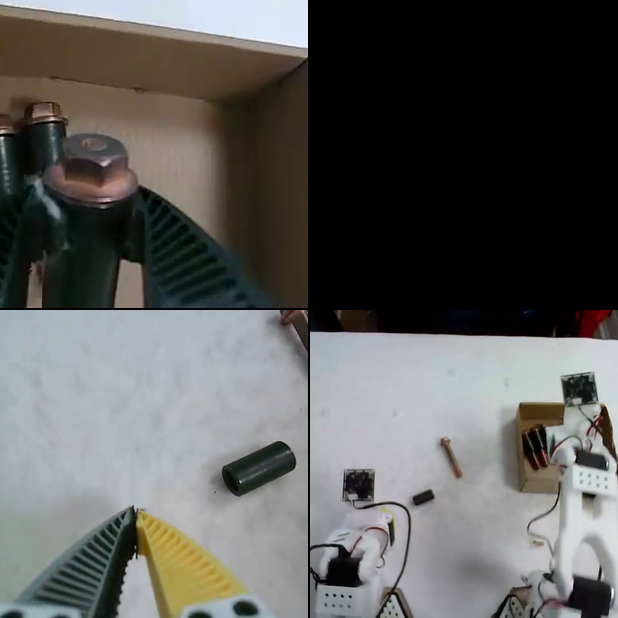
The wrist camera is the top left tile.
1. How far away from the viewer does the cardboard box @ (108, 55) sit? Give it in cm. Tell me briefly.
It's 21cm away.
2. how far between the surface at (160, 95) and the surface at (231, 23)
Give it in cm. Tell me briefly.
roughly 6cm
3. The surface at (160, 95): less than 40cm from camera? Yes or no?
yes
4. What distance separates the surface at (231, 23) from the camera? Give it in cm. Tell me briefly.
About 27cm from the camera.
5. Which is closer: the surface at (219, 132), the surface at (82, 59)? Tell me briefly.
Pretty sure it's the surface at (82, 59).
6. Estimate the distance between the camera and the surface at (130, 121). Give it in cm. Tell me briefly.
Somewhere near 24cm.
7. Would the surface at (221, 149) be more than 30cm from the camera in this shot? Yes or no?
no
